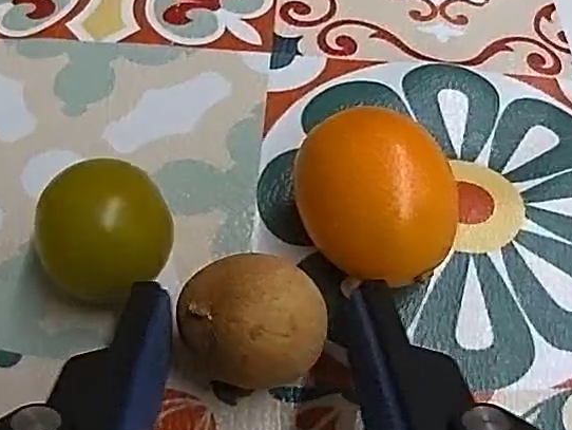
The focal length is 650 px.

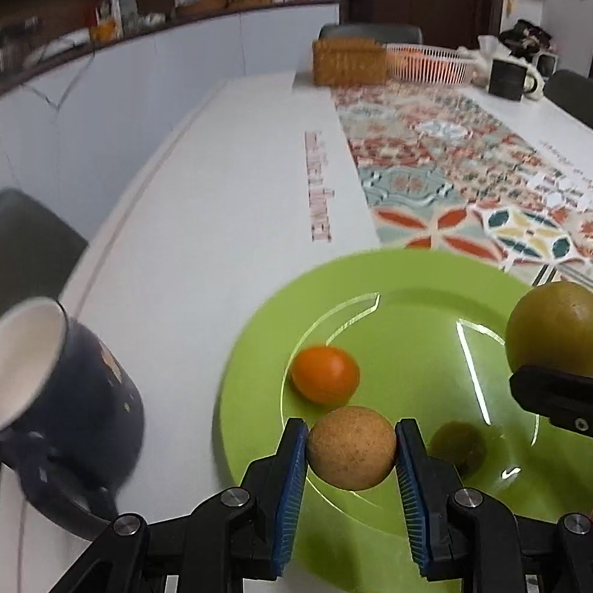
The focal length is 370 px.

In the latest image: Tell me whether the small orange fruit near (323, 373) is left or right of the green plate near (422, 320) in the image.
left

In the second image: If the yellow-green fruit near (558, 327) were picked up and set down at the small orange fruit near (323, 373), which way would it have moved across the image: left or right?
left

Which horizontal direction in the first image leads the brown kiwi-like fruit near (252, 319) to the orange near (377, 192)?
right

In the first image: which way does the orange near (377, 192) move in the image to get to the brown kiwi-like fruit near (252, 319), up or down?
down

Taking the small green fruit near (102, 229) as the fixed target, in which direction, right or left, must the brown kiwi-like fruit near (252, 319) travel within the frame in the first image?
left

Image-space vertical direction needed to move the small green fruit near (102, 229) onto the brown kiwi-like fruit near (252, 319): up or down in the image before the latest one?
down

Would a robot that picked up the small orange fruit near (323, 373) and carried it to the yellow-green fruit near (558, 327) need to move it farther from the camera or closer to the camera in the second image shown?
closer

